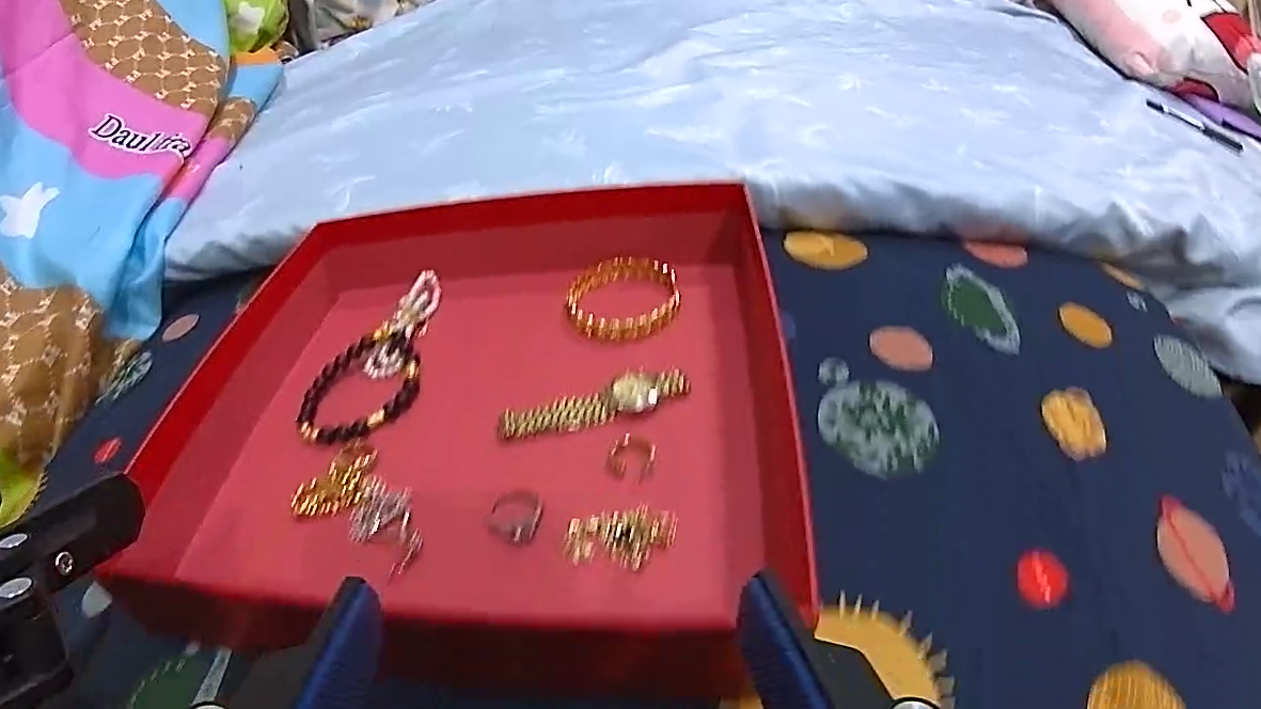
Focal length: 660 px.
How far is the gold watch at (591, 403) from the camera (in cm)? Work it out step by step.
Actual size: about 8.0 cm
Opposite edges: (497, 429), (686, 379)
Size in the image = sqrt((686 - 497)^2 + (429 - 379)^2) = 196 px
Distance from the camera = focal length * actual size / size in the image = 660 * 8.0 / 196 = 26.9 cm
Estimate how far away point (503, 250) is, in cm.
34.9
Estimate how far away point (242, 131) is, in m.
0.576
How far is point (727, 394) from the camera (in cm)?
26.6
